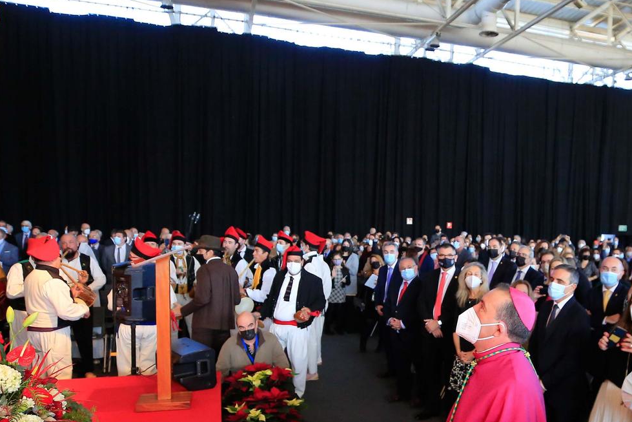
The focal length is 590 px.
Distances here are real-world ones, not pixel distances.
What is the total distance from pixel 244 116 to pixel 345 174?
112 inches

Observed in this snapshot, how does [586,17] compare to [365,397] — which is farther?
[586,17]

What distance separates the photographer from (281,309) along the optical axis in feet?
20.0

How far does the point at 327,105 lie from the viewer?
15.8 meters

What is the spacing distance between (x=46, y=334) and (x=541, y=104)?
15.0 meters

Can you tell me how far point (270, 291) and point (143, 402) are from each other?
276cm

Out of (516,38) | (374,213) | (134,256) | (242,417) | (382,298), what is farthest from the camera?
(374,213)

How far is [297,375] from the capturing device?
5.97m

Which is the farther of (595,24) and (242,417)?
(595,24)

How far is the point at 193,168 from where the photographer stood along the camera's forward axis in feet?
49.6

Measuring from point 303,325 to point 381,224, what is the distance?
9955mm

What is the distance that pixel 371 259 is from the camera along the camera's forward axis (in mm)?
10430

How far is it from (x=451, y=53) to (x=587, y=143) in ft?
16.4

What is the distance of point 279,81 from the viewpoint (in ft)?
50.9

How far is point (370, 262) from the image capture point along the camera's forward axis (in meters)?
10.3

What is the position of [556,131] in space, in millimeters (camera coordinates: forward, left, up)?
(16776, -7183, 2396)

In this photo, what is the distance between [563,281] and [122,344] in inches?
145

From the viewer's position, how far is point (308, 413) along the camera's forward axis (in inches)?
228

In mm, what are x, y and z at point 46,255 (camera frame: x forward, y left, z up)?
(5101, 2024, -375)

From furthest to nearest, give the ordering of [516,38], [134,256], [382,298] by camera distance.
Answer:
[516,38]
[382,298]
[134,256]

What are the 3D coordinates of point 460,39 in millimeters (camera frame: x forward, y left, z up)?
(13102, -3280, 3800)

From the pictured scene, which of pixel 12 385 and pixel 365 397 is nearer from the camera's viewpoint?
pixel 12 385

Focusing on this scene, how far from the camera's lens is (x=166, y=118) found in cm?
1512
